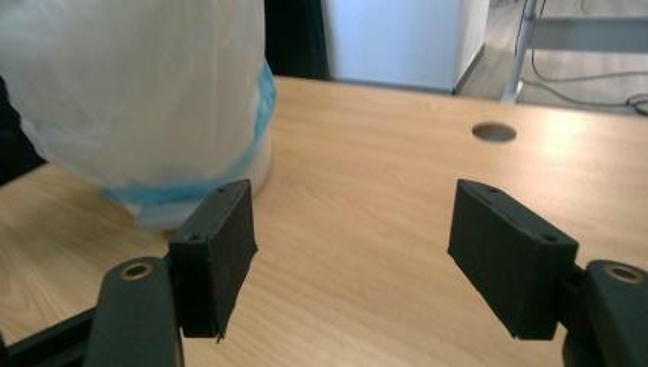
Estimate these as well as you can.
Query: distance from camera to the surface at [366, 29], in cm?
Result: 173.7 cm.
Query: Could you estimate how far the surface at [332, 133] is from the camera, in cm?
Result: 45.3 cm.
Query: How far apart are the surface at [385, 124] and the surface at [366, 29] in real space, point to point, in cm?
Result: 147.9 cm.
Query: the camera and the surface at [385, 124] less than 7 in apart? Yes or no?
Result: No.
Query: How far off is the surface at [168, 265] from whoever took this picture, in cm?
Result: 6.9 cm.
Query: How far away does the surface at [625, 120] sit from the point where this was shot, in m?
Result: 0.390 m.
